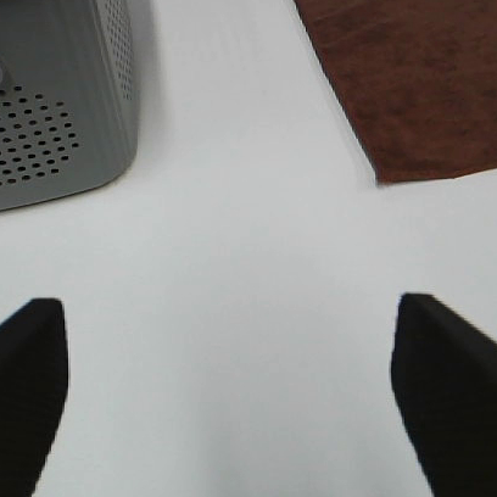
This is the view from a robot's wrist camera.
Prompt: how far forward must the claw go to be level with the grey perforated basket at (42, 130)
Report lengths in metres.
Response: That'd be 0.293 m.

Prompt: The grey perforated basket is to the right of the end effector, true? Return a boolean.
Response: False

